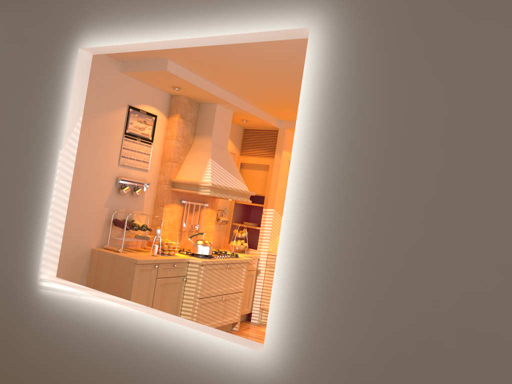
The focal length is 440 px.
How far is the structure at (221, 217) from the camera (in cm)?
595.9
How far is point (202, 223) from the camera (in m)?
5.382
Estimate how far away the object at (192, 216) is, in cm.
522.0
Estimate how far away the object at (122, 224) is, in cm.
436.1
